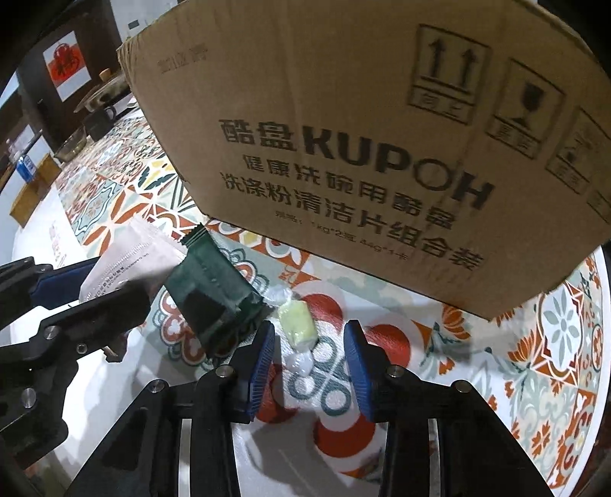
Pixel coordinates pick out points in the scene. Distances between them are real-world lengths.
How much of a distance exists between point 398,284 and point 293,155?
9.7cm

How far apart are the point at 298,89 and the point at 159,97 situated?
0.245 feet

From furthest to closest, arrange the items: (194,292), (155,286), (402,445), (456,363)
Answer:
(194,292) > (456,363) > (155,286) > (402,445)

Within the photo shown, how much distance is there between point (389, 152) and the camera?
63 millimetres

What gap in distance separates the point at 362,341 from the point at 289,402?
2.21 inches

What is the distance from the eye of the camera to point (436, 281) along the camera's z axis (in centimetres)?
11.2

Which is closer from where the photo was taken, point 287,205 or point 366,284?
point 287,205

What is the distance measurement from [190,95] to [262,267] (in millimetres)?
112

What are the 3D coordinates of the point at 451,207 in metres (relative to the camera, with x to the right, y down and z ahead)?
(0.048, -0.019, 0.068)

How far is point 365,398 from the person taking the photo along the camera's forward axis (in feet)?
0.23

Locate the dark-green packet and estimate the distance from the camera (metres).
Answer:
(210, 294), 0.136 metres

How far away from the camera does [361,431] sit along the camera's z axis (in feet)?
0.33

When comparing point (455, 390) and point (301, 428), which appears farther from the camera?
point (301, 428)

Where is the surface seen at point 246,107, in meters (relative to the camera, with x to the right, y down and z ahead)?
(-0.022, -0.055, 0.068)

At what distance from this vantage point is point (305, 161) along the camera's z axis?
0.269ft

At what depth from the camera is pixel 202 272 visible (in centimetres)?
14.4

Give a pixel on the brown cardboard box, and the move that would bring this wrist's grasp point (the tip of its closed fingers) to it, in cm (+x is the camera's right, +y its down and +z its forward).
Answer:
[363, 126], offset (1.5, -7.6, -7.0)

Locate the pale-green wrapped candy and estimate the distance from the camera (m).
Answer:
(297, 325), 0.126 m

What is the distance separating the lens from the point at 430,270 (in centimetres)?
10.6

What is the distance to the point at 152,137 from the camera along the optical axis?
294 millimetres
